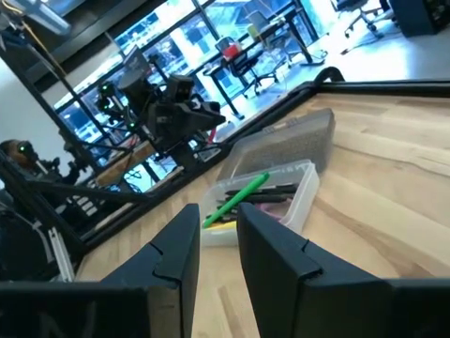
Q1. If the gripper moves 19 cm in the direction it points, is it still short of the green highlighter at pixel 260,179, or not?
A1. Yes.

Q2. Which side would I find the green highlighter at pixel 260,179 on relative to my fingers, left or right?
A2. right

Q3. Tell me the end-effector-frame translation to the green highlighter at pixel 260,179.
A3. 8.8 cm to the right, 12.8 cm down, 34.9 cm forward.

